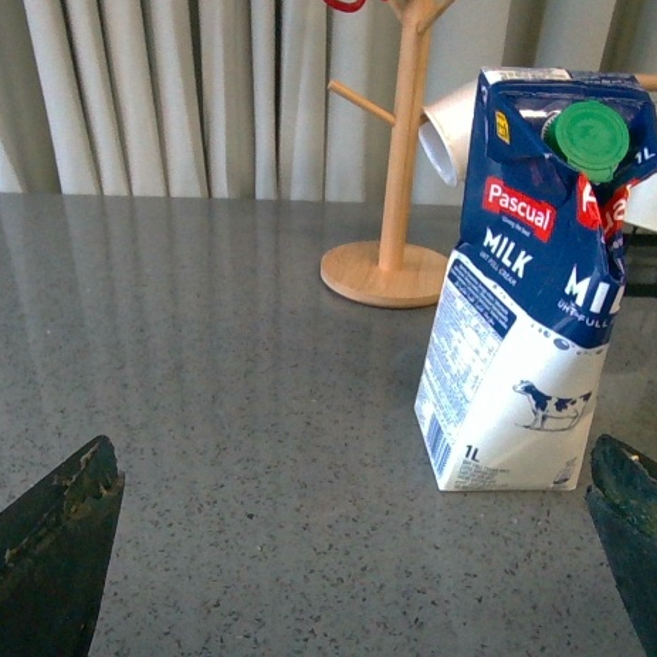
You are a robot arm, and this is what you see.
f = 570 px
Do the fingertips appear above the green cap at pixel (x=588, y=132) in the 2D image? no
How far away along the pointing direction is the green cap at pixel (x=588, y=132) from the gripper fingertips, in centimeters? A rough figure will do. 15 centimeters
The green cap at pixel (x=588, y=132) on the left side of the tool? no
